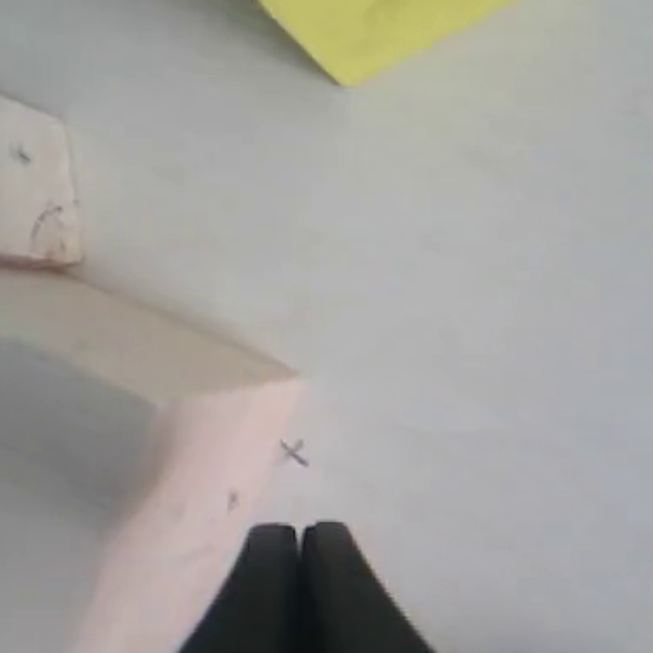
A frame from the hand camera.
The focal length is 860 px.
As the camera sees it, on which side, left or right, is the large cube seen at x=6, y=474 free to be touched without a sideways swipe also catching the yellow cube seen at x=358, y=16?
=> left
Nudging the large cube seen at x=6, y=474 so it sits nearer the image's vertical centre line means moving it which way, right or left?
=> right
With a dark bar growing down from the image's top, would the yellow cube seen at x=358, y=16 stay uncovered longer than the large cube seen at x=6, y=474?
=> no
